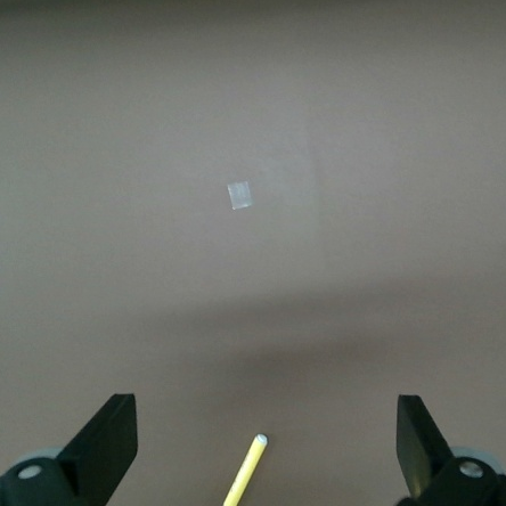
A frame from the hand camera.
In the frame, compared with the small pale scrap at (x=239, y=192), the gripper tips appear lower.
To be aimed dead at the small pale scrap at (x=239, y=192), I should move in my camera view up.
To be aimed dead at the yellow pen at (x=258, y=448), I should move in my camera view down.
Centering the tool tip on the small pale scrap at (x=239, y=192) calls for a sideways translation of 5.7 cm to the left.
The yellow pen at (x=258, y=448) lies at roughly 53.5 cm from the camera.
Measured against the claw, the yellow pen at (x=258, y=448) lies left.
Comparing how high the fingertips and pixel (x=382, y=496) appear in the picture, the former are higher.
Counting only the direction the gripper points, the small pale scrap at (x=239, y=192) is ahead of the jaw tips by 37.4 cm.
